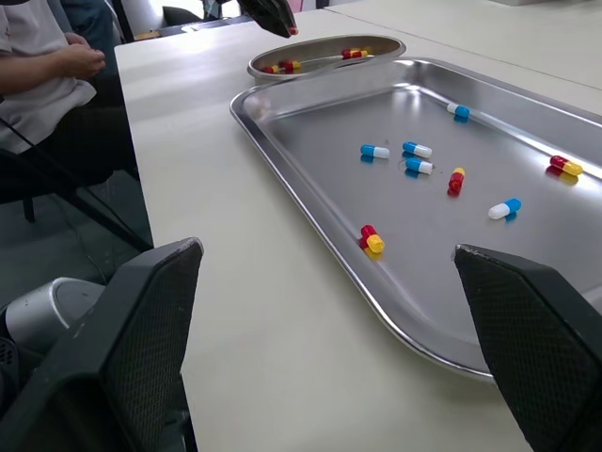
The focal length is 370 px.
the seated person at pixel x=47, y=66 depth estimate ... 0.85 meters
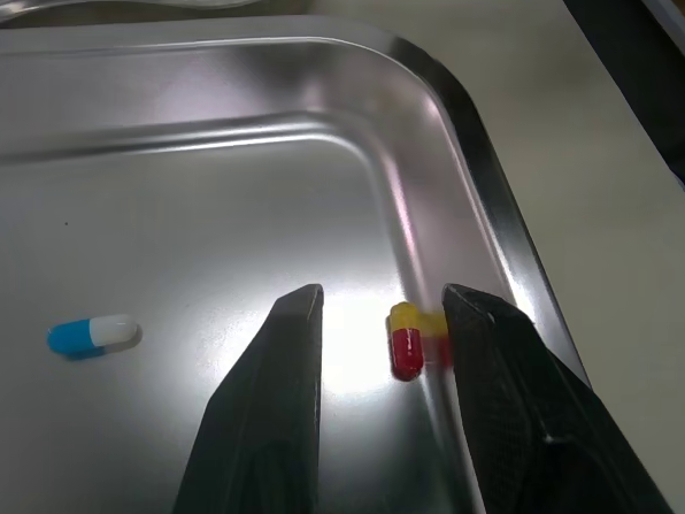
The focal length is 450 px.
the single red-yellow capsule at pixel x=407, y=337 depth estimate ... 0.11 meters
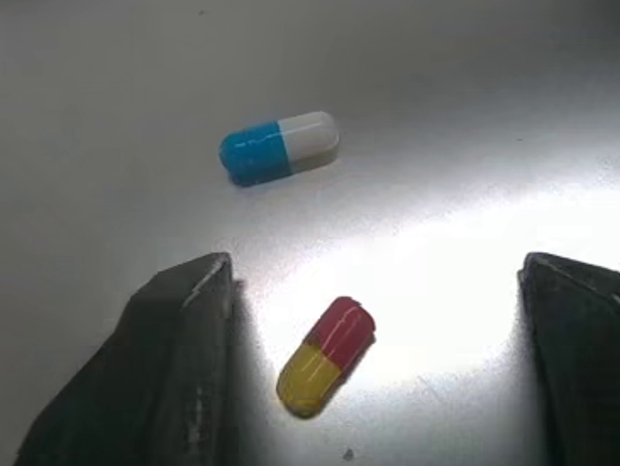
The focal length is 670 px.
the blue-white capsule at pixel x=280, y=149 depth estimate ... 0.11 meters
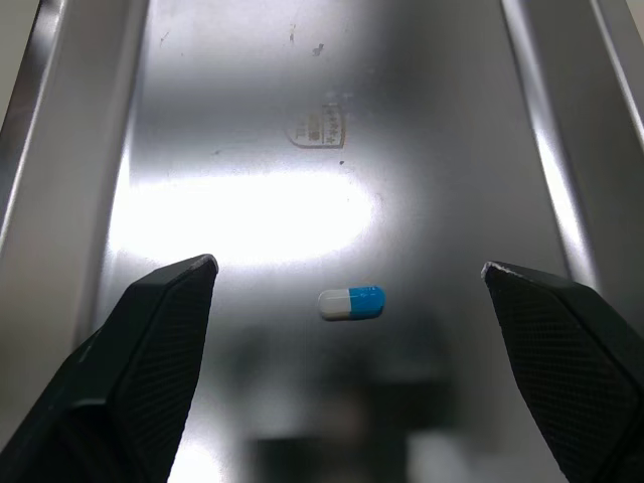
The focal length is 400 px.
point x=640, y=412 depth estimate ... 0.05 meters
